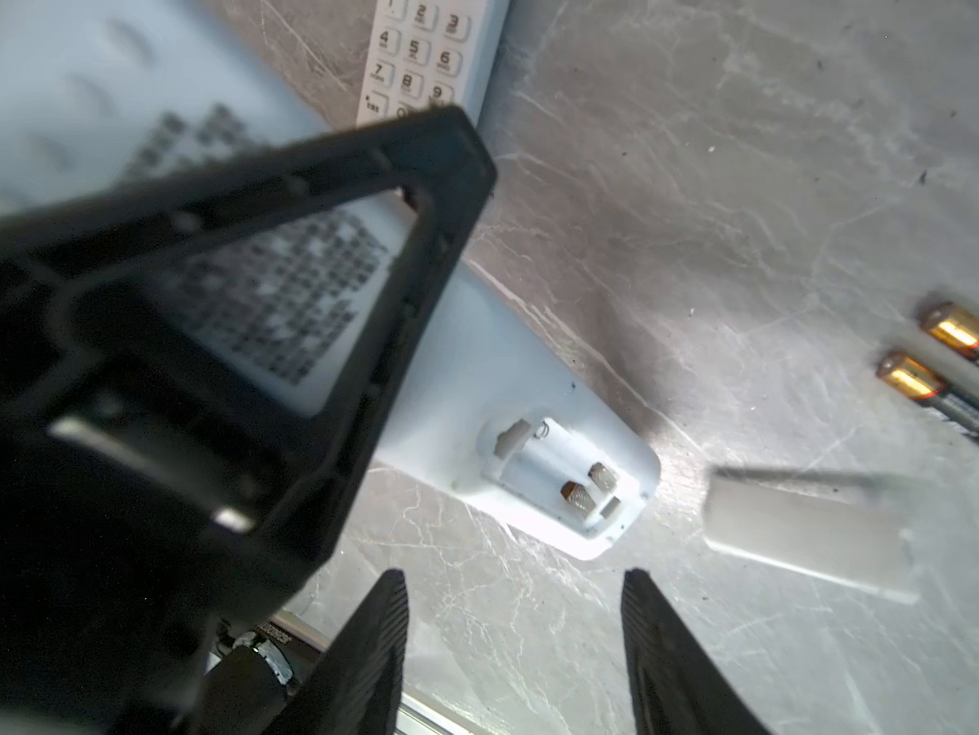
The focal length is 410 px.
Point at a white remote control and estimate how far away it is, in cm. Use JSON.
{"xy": [435, 41], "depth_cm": 14.9}
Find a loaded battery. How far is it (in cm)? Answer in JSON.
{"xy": [949, 404], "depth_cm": 12.4}
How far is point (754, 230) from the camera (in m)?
0.141
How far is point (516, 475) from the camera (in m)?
0.117
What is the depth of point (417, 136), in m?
0.071
